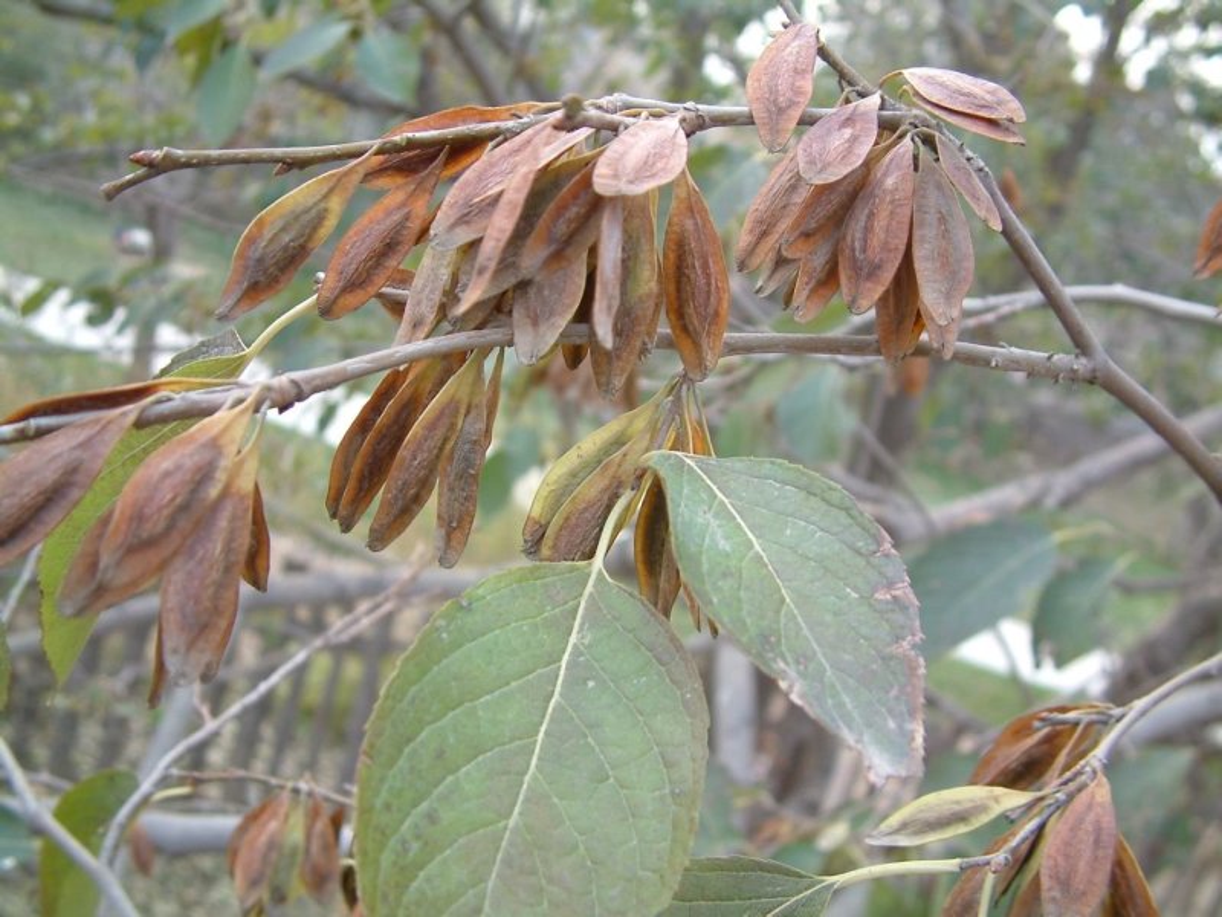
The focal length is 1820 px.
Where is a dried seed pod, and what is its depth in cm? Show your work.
Location: (206, 584)
Edge pixels: (158, 703), (252, 443)
Apparent size = sqrt((252 - 158)^2 + (703 - 443)^2) = 276 px
Actual size ≈ 3.7 cm
Depth = focal length * actual size / apparent size = 1820 * 3.7 / 276 = 24.4 cm
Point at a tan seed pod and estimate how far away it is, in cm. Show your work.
Location: (694, 280)
Edge pixels: (686, 170), (703, 378)
Apparent size = sqrt((703 - 686)^2 + (378 - 170)^2) = 209 px
Actual size ≈ 3.2 cm
Depth = focal length * actual size / apparent size = 1820 * 3.2 / 209 = 27.9 cm
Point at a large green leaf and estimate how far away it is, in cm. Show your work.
Location: (109, 491)
Edge pixels: (45, 650), (216, 338)
Apparent size = sqrt((216 - 45)^2 + (650 - 338)^2) = 356 px
Actual size ≈ 5.4 cm
Depth = focal length * actual size / apparent size = 1820 * 5.4 / 356 = 27.6 cm
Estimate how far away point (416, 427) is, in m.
0.28
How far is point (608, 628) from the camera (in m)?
0.26
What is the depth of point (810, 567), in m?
0.26
